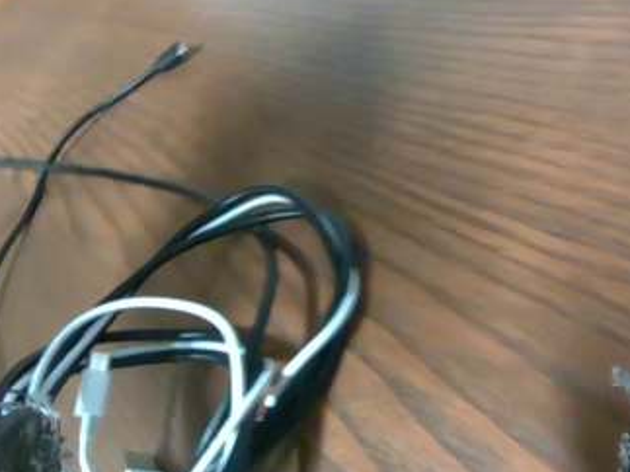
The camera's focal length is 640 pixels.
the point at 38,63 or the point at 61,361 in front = The point at 61,361.
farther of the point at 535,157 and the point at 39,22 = The point at 39,22.
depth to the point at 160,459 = 23.1 cm.
